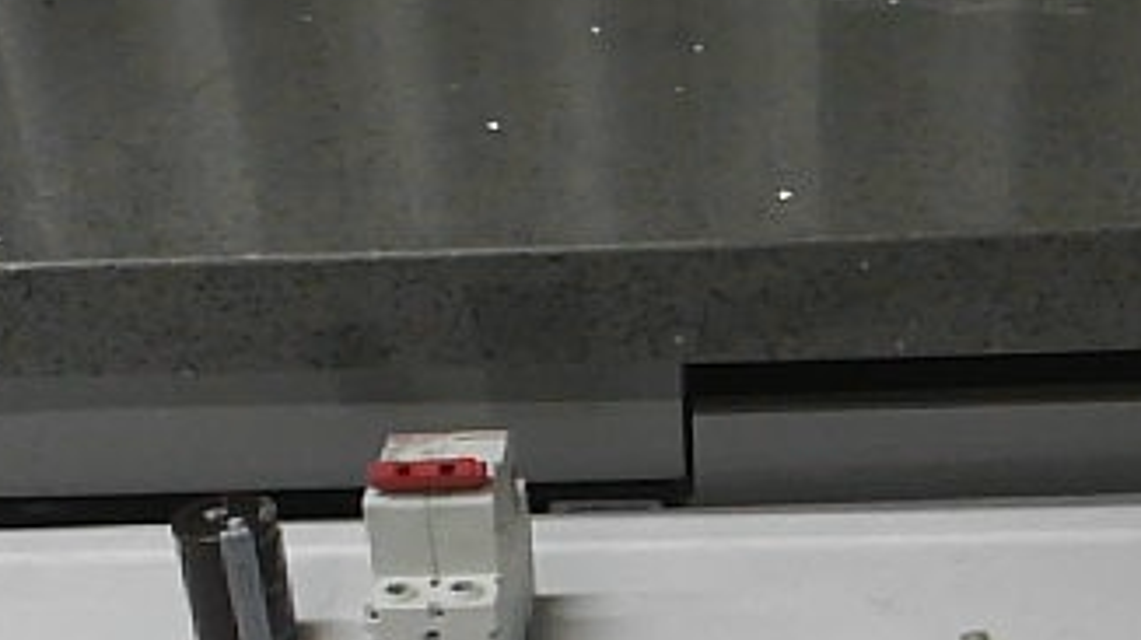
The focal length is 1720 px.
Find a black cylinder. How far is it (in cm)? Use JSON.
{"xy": [225, 536], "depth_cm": 48.7}
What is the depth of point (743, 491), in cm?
58.7
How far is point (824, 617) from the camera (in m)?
0.517
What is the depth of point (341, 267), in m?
0.532
